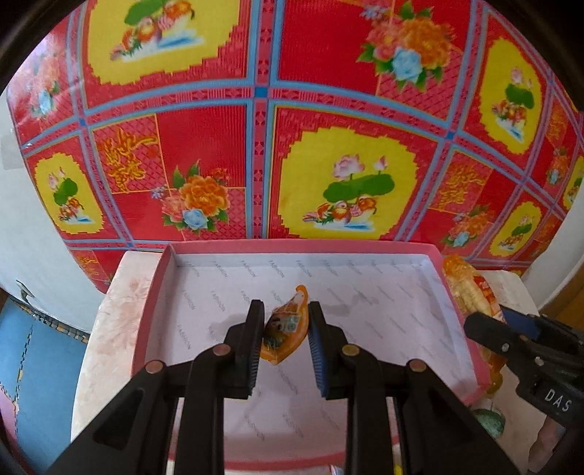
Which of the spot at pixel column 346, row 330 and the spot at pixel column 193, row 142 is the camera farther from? the spot at pixel column 346, row 330
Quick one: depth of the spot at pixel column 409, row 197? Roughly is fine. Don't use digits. seven inches
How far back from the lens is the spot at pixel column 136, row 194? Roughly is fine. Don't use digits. six inches
